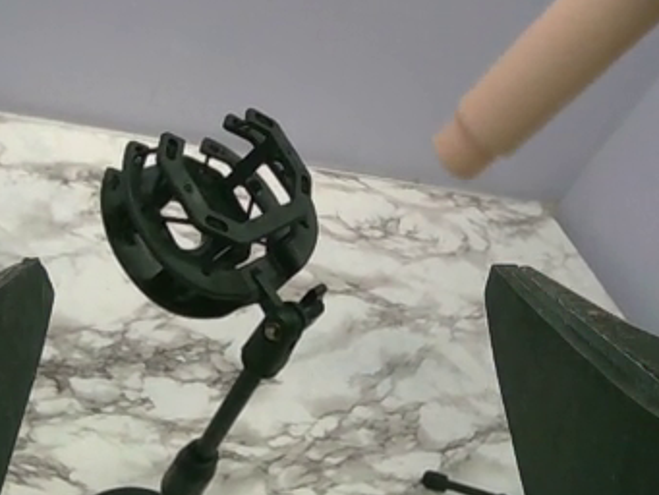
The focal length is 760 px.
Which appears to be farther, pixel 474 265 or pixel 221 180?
pixel 474 265

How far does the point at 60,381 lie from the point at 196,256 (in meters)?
0.321

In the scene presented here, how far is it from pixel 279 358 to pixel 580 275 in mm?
800

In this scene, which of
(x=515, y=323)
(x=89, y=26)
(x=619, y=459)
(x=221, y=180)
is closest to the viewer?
(x=619, y=459)

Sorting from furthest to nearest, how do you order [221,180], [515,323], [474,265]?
1. [474,265]
2. [221,180]
3. [515,323]

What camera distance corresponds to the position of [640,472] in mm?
87

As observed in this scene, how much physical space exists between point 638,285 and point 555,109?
2.819ft

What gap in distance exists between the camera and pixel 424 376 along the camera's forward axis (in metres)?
0.777

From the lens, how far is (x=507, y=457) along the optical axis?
74.8 centimetres

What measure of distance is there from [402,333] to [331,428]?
168mm

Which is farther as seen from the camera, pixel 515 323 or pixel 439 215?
pixel 439 215

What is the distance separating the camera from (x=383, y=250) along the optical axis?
90.3 cm

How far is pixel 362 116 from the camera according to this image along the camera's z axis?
3.109 ft

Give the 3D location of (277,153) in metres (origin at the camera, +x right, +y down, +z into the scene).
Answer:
(-0.025, -0.044, 0.352)

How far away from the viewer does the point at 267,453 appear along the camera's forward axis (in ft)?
2.061

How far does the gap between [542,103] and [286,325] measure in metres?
0.148

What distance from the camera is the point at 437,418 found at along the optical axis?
2.436ft

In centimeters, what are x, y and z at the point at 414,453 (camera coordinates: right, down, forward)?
(7.6, 18.4, 69.8)

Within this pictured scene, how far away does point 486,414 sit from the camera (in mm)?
777

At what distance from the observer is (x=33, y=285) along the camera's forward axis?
5.52 inches

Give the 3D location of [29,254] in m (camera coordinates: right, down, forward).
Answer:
(-0.265, 0.006, 0.661)

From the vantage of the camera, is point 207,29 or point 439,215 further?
point 439,215

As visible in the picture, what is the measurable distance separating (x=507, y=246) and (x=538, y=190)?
0.172 metres
